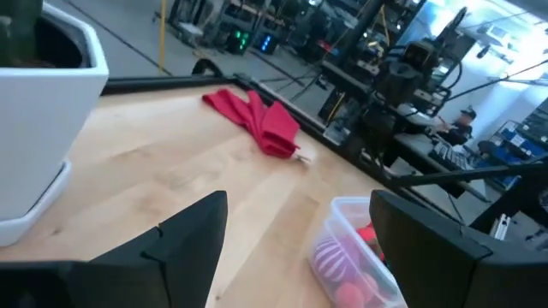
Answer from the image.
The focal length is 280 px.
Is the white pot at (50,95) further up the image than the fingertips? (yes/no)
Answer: Yes
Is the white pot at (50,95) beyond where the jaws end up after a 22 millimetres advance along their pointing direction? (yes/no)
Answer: Yes
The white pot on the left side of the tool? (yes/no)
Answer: Yes
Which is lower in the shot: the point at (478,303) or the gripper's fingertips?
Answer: The point at (478,303)
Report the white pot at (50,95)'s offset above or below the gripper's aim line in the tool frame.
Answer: Up by 36 millimetres
